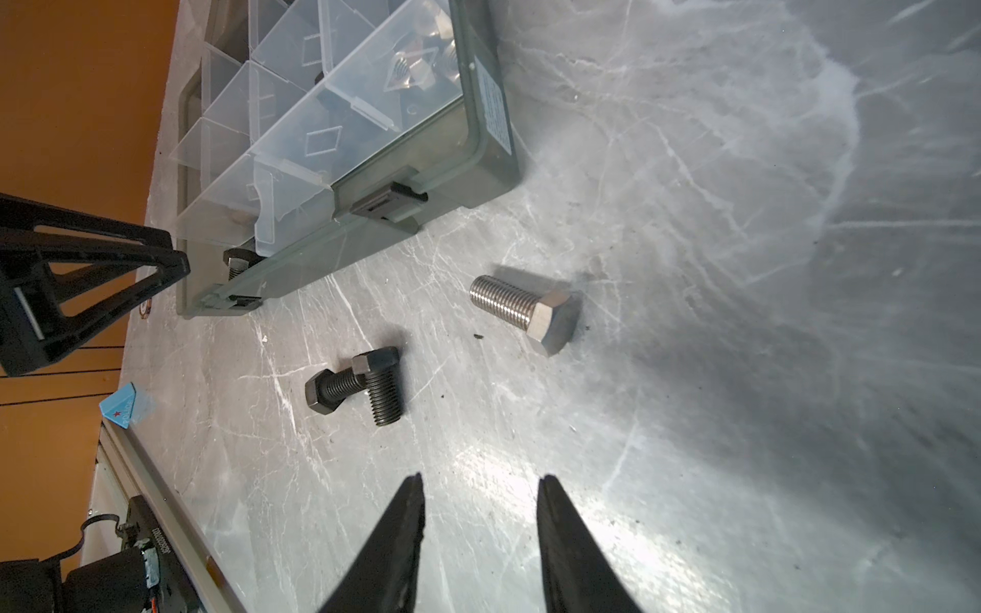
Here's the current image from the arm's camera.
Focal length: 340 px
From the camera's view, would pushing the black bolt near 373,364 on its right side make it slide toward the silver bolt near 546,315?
no
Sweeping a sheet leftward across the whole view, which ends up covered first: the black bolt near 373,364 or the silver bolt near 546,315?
the silver bolt
